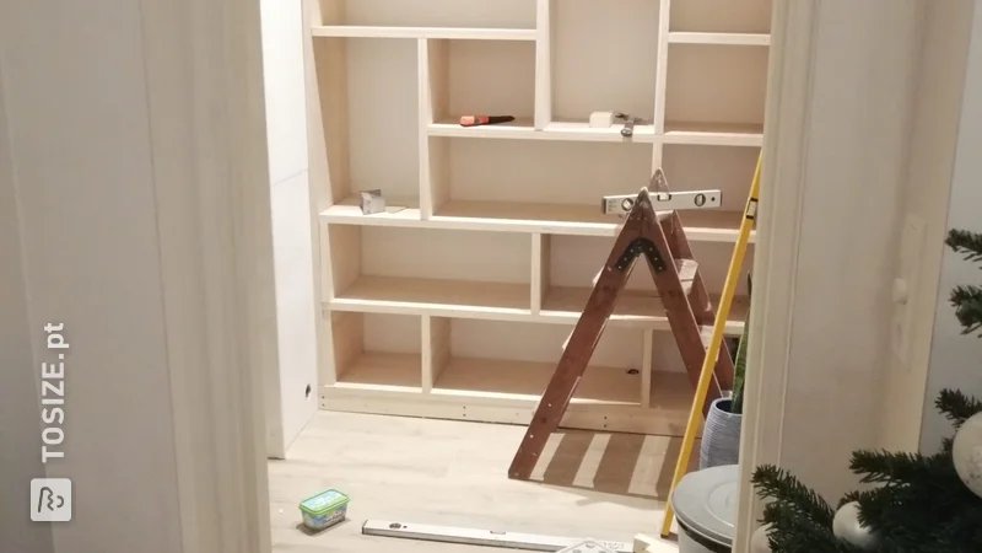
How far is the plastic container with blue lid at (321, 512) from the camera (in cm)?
269.3
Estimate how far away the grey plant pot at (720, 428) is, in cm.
261.3
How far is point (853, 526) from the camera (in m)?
0.957
